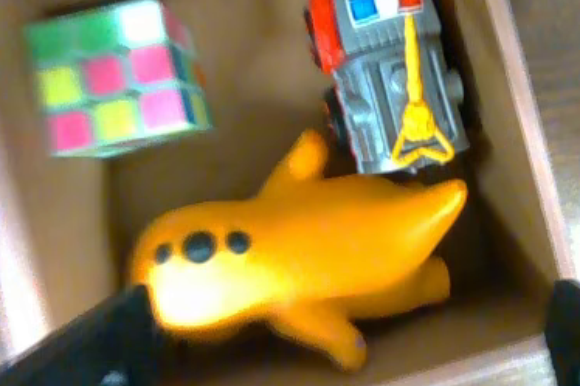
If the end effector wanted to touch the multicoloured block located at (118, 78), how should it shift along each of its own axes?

99mm left / 0mm up / 126mm forward

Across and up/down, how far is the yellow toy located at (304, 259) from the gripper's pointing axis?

20mm left / 64mm down

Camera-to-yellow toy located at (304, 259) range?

~204mm

